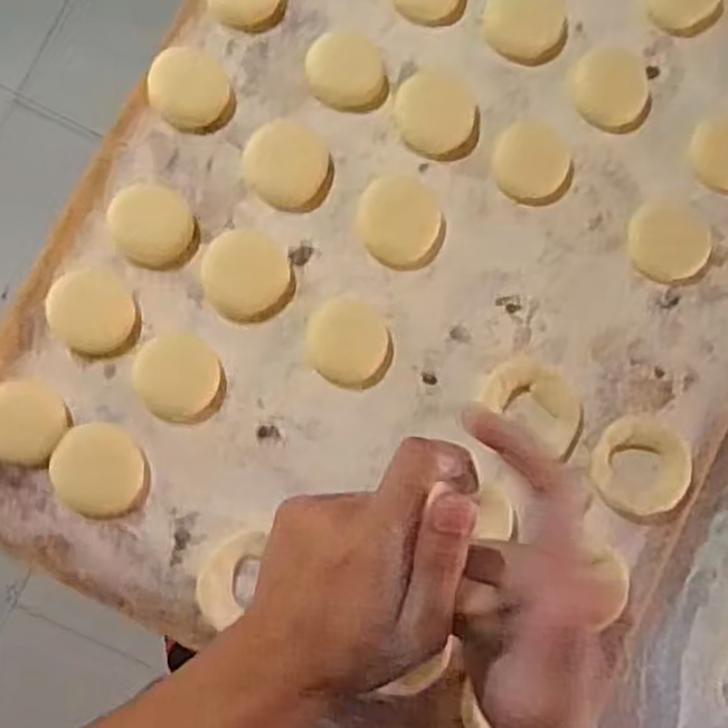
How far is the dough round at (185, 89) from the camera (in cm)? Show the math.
Edge pixels: (145, 90), (233, 90)
Real span ≈ 5.4 cm
Apparent span = 233 - 145 = 88 px
Focal length ≈ 810 px
Distance = focal length * real span / apparent span = 810 * 5.4 / 88 = 49.7 cm
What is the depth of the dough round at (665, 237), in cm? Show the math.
Edge pixels: (626, 243), (714, 243)
Real span ≈ 5.6 cm
Apparent span = 714 - 626 = 88 px
Distance = focal length * real span / apparent span = 810 * 5.6 / 88 = 51.5 cm
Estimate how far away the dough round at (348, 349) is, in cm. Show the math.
Edge pixels: (350, 298), (350, 389)
Real span ≈ 5.5 cm
Apparent span = 389 - 298 = 91 px
Distance = focal length * real span / apparent span = 810 * 5.5 / 91 = 49.0 cm
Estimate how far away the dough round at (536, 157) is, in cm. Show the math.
Edge pixels: (532, 120), (532, 205)
Real span ≈ 5.4 cm
Apparent span = 205 - 120 = 85 px
Distance = focal length * real span / apparent span = 810 * 5.4 / 85 = 51.5 cm
